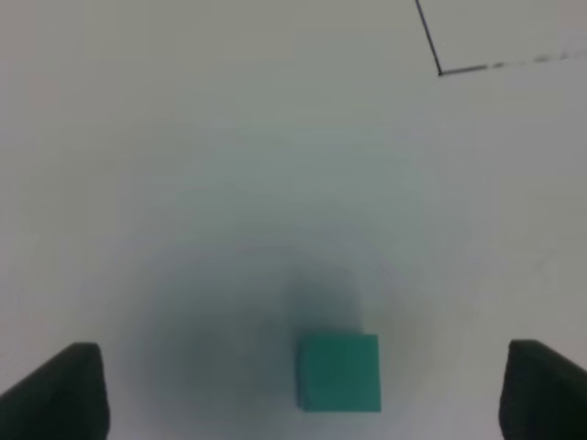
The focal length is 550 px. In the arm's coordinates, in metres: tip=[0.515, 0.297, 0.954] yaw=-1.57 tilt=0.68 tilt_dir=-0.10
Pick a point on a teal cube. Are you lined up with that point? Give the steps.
Teal cube: pixel (337, 364)
Going straight down, the gripper lands at: (274, 371)
Error right in the image ≈ 0.030 m
Error up in the image ≈ 0.003 m
Image right, in the arm's axes = (cos(yaw), sin(yaw)) = (cos(-1.57), sin(-1.57)) = (0.001, -1.000)
Image up, in the arm's axes = (-sin(yaw), cos(yaw)) = (1.000, 0.001)
Move = error right × image right + error up × image up = 0.030 × (0.001, -1.000) + 0.003 × (1.000, 0.001) = (0.003, -0.030) m
Target = tip + move = (0.515, 0.297) + (0.003, -0.030) = (0.518, 0.267) m
Distance to move = √(0.003² + (-0.030)²) = 0.030 m
Lined up (within 0.02 m)? 0.030 ≥ 0.02, so no
